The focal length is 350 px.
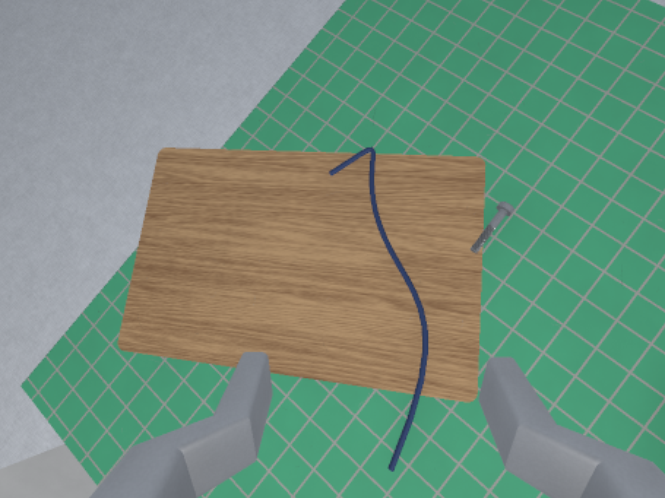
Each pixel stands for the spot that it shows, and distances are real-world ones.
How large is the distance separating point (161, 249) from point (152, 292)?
50mm

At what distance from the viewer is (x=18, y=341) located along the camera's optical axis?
1167mm

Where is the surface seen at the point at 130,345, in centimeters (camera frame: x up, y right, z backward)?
(-10.4, -22.0, -39.1)

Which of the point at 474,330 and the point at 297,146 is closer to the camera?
the point at 474,330

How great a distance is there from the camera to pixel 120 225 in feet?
3.861

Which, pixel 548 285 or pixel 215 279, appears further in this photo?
pixel 215 279

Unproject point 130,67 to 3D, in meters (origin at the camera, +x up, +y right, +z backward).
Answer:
(0.665, -0.738, -1.290)

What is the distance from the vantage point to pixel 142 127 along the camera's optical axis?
1233mm

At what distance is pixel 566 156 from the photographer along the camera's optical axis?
0.345 metres

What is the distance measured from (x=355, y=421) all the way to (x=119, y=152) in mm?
1277

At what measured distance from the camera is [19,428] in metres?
1.110

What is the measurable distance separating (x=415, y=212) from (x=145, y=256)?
0.306 meters

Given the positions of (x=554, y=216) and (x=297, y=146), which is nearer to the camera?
(x=554, y=216)

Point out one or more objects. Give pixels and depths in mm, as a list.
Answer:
- bolt [493, 225]: 333 mm

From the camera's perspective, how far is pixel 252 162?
404 millimetres

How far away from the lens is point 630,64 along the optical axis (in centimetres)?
34.9

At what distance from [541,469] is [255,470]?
31.5cm

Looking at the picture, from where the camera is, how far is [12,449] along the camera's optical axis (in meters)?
1.103
